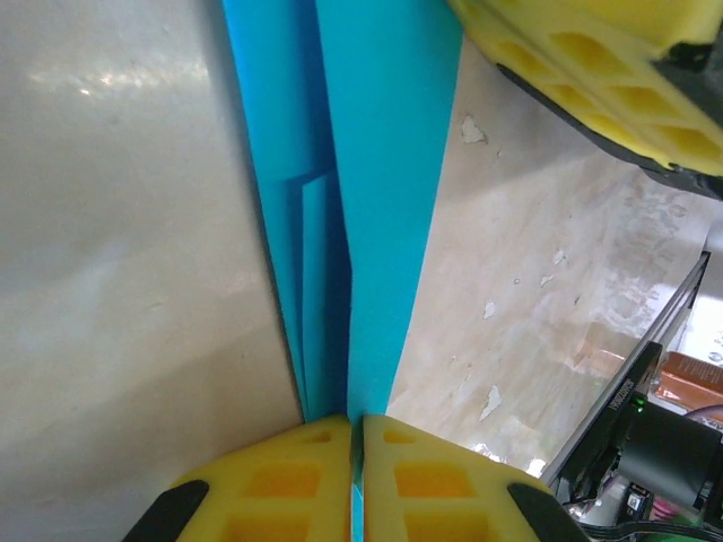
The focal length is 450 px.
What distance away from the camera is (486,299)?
0.13m

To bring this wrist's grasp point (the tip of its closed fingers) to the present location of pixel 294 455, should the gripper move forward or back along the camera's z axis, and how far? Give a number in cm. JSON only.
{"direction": "back", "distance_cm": 2.1}

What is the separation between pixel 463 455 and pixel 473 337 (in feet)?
0.19

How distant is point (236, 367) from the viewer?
70 millimetres

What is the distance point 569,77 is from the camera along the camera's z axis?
0.07 meters

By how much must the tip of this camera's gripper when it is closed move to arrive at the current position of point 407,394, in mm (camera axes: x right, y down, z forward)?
(12, -4, 17)

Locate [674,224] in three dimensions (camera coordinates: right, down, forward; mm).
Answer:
(227, -36, 311)

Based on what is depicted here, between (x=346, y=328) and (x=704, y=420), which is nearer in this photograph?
(x=346, y=328)

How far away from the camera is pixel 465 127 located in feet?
0.31

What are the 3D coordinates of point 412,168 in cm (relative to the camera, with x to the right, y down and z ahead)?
(1.1, -1.9, 8.0)

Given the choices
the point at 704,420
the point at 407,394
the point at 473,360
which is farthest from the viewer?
the point at 704,420

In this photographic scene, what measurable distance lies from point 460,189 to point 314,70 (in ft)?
0.17

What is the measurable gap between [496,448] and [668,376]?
1.349 ft

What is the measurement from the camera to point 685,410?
1.553 feet

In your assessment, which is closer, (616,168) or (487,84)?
(487,84)

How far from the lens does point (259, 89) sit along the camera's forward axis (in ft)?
0.18

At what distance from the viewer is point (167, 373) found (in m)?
0.06

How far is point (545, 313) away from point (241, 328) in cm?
13.3

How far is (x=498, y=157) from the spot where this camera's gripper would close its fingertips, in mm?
73

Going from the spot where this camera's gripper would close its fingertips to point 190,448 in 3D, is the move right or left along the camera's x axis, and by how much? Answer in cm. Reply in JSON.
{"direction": "left", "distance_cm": 2.6}

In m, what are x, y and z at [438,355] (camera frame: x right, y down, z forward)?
(0.022, 0.021, 0.117)

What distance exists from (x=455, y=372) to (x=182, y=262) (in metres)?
0.09

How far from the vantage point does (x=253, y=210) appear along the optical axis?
2.50 inches

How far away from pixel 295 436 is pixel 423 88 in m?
0.07

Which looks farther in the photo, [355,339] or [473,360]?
[473,360]

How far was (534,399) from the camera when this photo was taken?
19.2 centimetres

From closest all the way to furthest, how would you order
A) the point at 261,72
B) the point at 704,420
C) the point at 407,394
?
the point at 261,72 → the point at 407,394 → the point at 704,420
